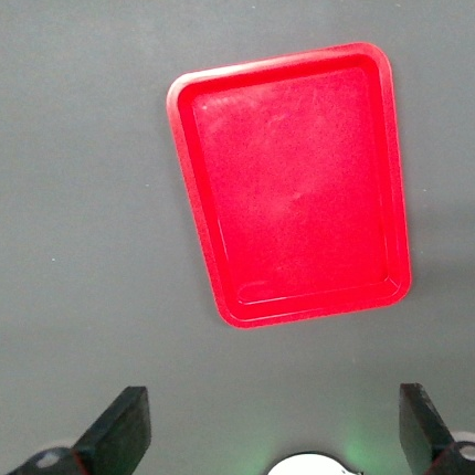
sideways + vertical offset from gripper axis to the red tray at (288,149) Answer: Left: 0.8 cm, then up: 15.7 cm.
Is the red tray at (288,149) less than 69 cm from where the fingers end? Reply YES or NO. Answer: YES.
